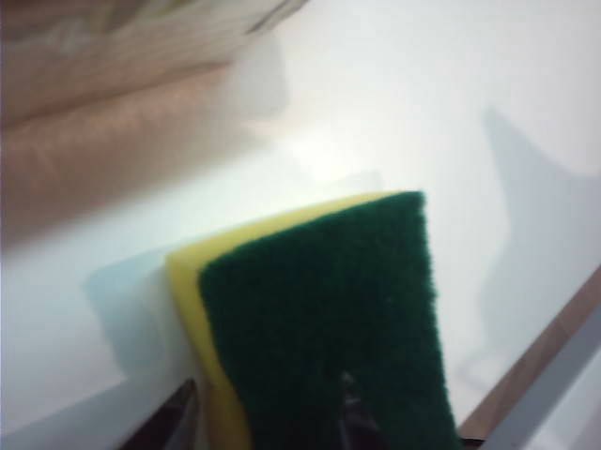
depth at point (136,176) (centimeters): 11
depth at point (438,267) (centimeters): 17
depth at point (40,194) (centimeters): 10
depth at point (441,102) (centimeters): 17
